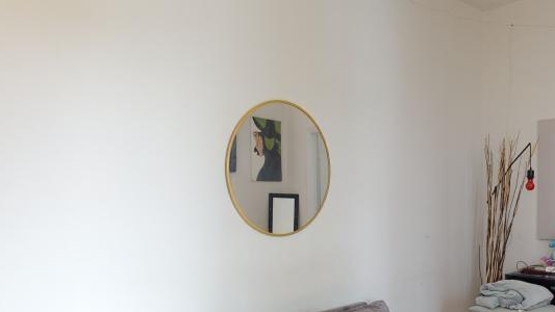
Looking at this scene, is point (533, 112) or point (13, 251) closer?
point (13, 251)

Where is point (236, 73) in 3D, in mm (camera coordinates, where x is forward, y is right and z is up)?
(2733, -180, 396)

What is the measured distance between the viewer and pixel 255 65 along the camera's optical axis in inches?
111

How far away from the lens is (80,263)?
2.17 meters

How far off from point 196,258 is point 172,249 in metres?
0.13

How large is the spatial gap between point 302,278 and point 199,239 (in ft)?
2.28

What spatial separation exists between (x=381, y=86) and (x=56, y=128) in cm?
202

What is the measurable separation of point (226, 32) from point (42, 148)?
1055mm

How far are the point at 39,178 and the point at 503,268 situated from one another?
336 centimetres

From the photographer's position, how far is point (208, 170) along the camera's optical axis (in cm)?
257

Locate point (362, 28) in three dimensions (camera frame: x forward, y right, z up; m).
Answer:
(3.36, 0.57, 0.79)

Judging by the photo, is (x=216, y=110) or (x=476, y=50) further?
(x=476, y=50)

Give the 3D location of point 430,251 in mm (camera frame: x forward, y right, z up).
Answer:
(3609, 1161, -718)

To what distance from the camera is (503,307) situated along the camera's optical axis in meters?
3.13

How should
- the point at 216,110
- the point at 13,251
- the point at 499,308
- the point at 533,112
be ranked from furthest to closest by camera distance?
the point at 533,112 → the point at 499,308 → the point at 216,110 → the point at 13,251

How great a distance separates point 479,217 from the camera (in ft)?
13.2

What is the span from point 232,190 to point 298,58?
890 millimetres

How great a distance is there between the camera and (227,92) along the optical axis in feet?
8.81

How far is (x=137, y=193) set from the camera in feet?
7.69

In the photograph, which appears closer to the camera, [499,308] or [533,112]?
[499,308]

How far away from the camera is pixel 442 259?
3.68m

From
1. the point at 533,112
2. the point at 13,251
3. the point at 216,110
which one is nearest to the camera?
the point at 13,251

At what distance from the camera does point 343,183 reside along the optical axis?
3117mm
